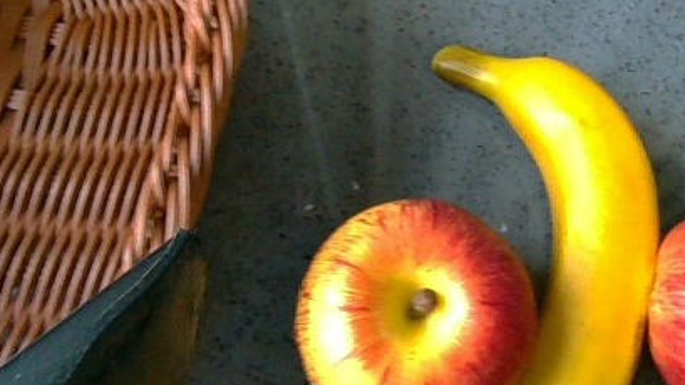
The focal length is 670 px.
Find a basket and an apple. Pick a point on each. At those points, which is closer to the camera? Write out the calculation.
Basket: pixel (51, 112), depth ≈ 26.0 cm
Apple: pixel (416, 313), depth ≈ 19.3 cm
Depths: 19.3 < 26.0
Closer: apple
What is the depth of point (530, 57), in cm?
27.0
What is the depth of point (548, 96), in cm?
25.3
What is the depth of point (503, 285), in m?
0.192
